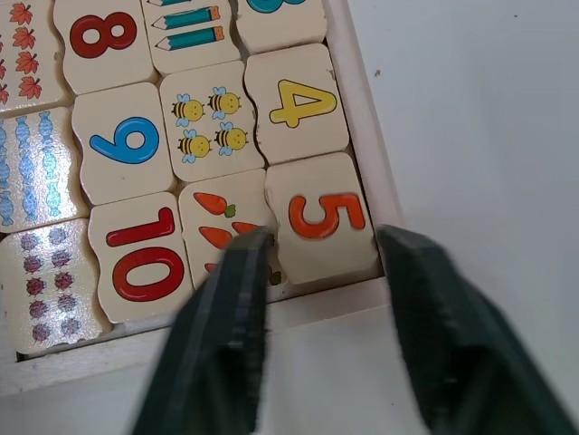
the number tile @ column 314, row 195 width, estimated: 26 millimetres
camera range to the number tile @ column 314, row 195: 104 millimetres
